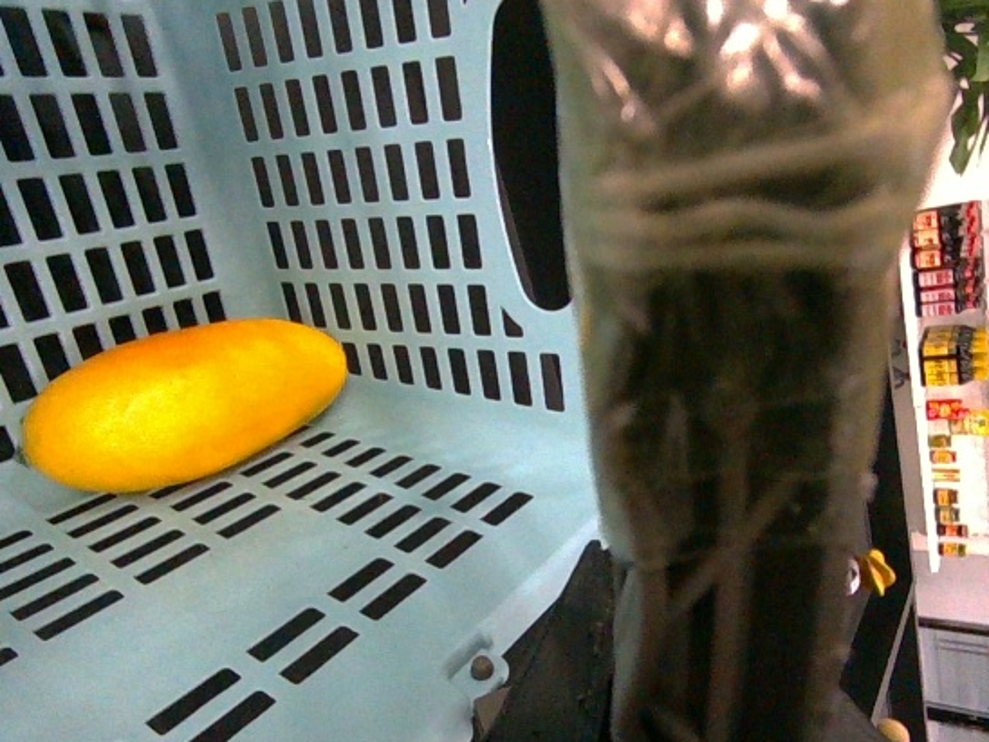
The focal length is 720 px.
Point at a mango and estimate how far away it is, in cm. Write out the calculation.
Pixel: (181, 401)
Endpoints: (165, 333), (201, 477)
Apparent size = √((201 − 165)² + (477 − 333)²) = 148 px
True size ≈ 5.8 cm
Depth = focal length × true size / apparent size = 720 × 5.8 / 148 = 28.2 cm
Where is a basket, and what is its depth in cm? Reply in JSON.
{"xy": [271, 686], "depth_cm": 18.4}
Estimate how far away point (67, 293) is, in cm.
27.8
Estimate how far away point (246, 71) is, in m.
0.288
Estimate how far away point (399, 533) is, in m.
0.239
